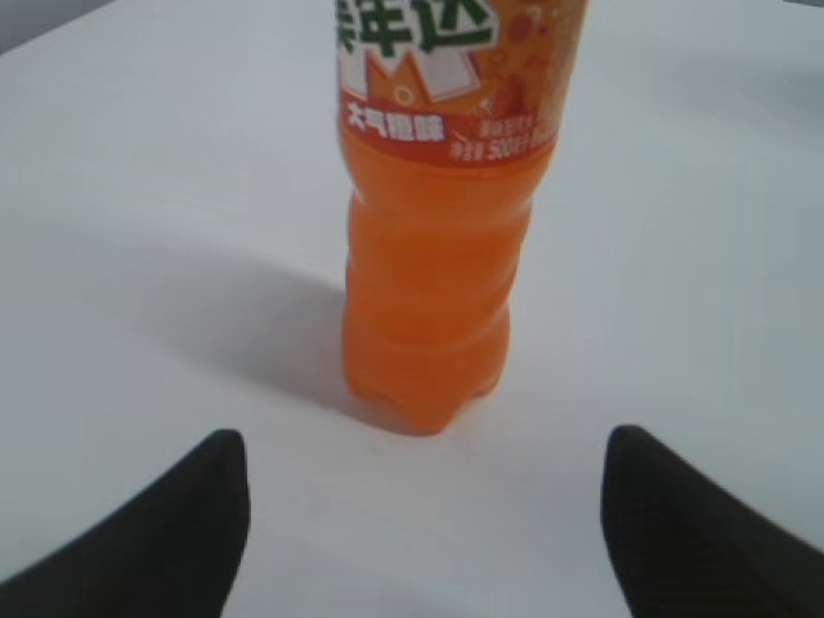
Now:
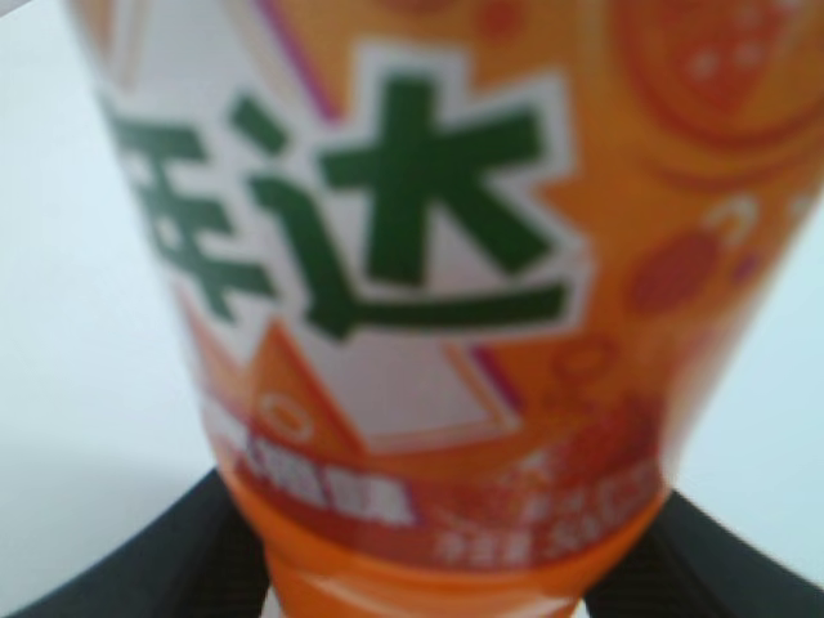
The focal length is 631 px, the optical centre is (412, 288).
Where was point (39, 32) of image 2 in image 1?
out of view
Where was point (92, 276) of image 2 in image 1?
[250, 146]
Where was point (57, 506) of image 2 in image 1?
[229, 263]
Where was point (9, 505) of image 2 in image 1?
[202, 258]
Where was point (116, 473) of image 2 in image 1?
[264, 253]
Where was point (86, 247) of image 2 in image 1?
[247, 129]
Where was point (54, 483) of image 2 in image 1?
[228, 252]
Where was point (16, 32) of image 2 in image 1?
out of view
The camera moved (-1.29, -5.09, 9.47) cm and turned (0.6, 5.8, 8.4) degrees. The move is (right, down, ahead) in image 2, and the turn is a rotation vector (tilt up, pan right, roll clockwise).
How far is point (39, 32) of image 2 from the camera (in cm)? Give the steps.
Same point in image 1: out of view, so can't triangulate
Depth by eye ≈ 37.2 cm
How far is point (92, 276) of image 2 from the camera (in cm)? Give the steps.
Same point in image 1: (250, 146)
Lens distortion: small
Without the rotation = (250, 146) rotated by (-0.6, -5.8, -8.4) degrees = (161, 179)
Parallax in y = 179 - 276 = -97 px
Pixels from centre = 179 - 288 = -109 px
Depth = (focal length × move down - pixels from centre × move ahead) / parallax = (631 × (-5.09) - (-109) × 9.47) / (-97) = (-3211.79 - (-1032.23)) / (-97) = -2179.56 / (-97) = 22.5 cm
